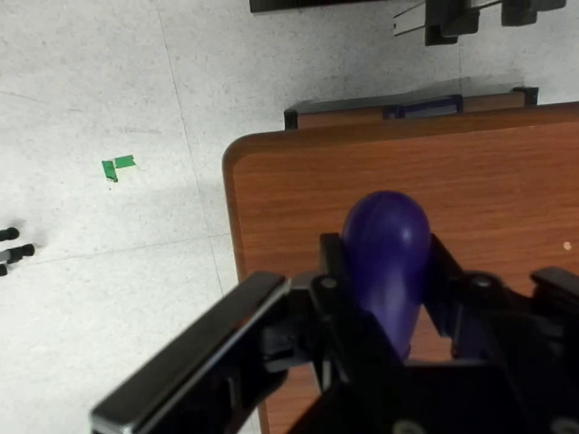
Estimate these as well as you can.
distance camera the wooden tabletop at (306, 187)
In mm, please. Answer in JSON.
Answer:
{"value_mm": 243}
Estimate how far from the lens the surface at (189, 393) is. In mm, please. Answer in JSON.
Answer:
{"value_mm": 86}
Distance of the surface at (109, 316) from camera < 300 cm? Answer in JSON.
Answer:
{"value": true}
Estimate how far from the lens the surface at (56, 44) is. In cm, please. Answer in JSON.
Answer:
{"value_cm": 95.5}
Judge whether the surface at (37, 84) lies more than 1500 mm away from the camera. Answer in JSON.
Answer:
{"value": false}
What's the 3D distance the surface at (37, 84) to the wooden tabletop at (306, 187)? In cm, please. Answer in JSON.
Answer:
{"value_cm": 96.0}
